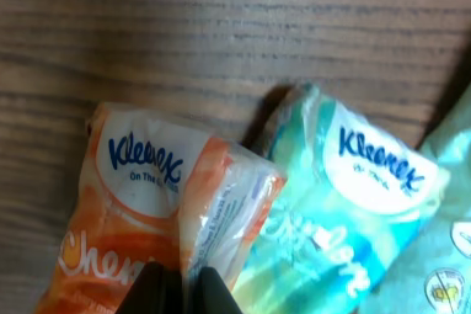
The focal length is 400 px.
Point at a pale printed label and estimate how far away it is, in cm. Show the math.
Location: (381, 175)
Edge pixels: (326, 140), (422, 201)
Apparent span = sqrt((422 - 326)^2 + (201 - 140)^2) = 114 px
Physical span: about 3.4 cm
Distance = focal length * physical span / apparent span = 400 * 3.4 / 114 = 11.9 cm
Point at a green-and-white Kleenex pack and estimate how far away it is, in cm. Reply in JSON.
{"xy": [357, 202], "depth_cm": 11.4}
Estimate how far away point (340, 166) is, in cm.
11.3
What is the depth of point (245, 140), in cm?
14.2
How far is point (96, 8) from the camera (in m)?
0.130
